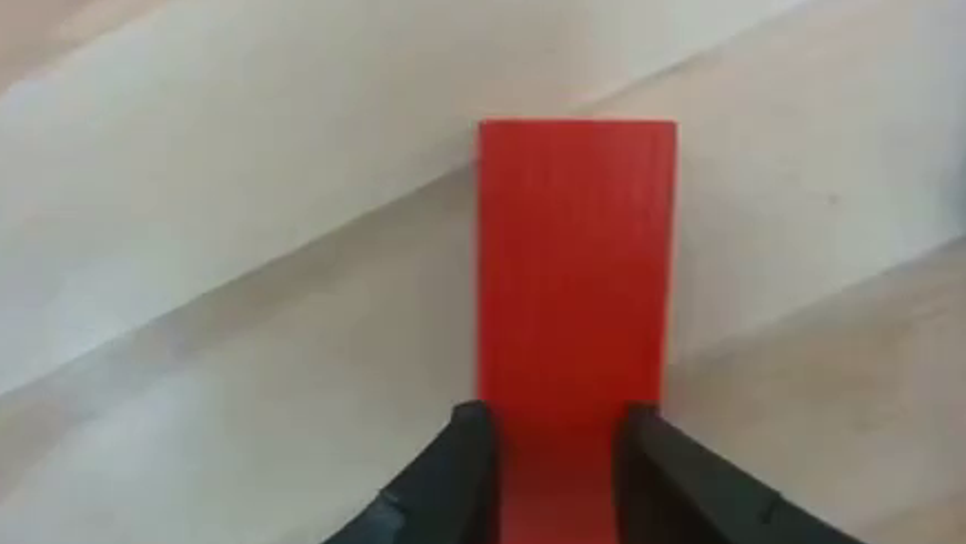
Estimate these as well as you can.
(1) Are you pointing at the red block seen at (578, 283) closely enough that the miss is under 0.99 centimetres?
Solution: No
